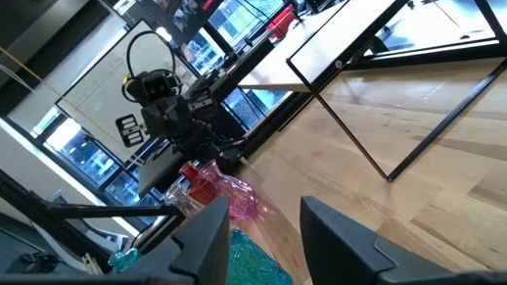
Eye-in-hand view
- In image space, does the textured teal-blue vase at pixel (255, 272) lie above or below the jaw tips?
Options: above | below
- below
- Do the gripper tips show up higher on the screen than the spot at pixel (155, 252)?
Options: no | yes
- yes
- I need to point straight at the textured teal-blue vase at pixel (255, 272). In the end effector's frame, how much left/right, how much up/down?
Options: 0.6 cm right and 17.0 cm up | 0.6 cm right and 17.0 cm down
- 0.6 cm right and 17.0 cm down
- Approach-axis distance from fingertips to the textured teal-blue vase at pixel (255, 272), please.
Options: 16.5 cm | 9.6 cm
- 16.5 cm
